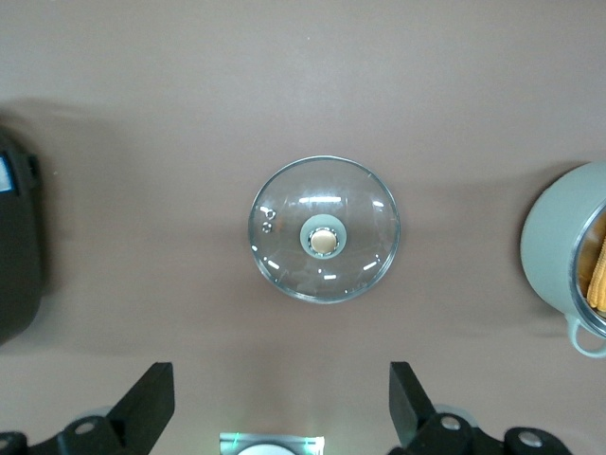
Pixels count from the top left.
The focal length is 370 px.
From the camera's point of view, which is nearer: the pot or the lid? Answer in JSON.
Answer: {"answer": "pot"}
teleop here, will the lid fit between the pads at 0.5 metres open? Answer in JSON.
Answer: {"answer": true}
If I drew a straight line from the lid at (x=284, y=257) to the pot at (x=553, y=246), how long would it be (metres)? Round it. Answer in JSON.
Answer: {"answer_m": 0.38}
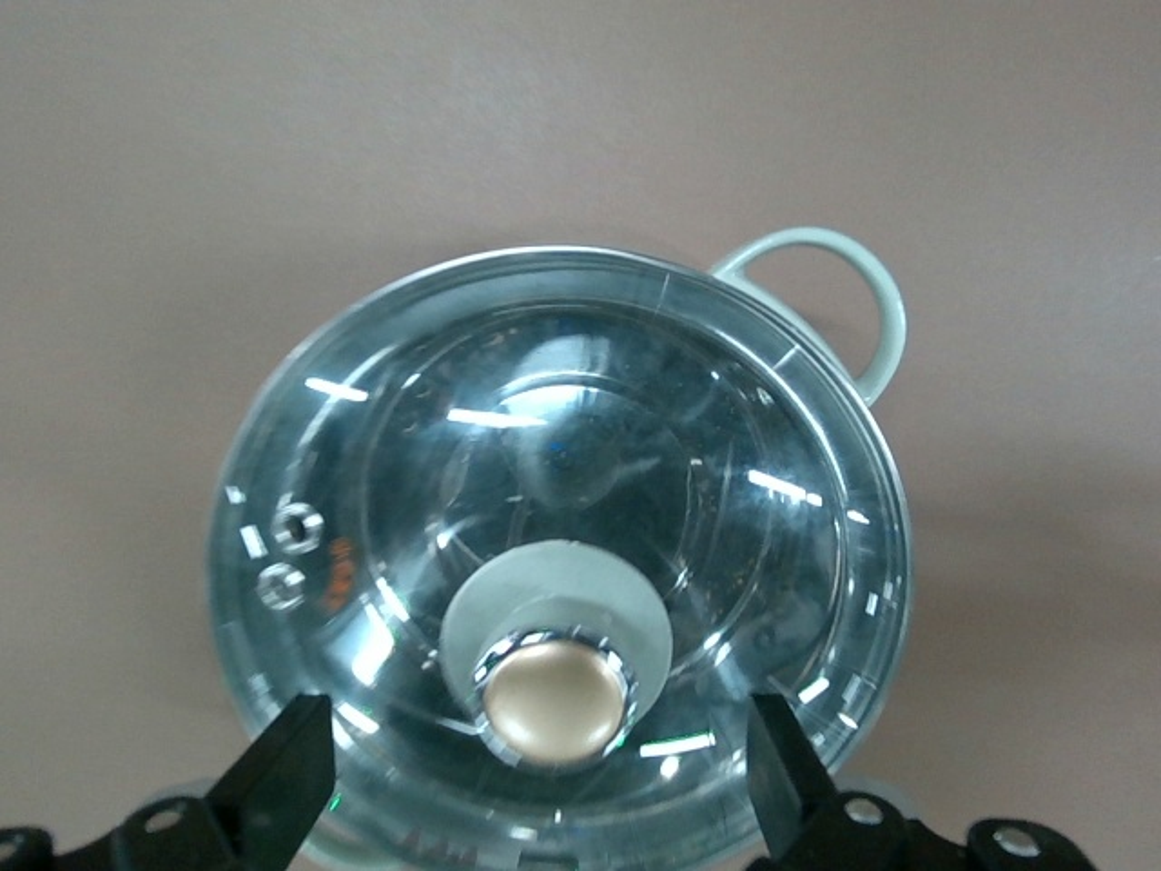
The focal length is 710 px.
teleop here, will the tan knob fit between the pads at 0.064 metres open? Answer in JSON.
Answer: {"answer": true}
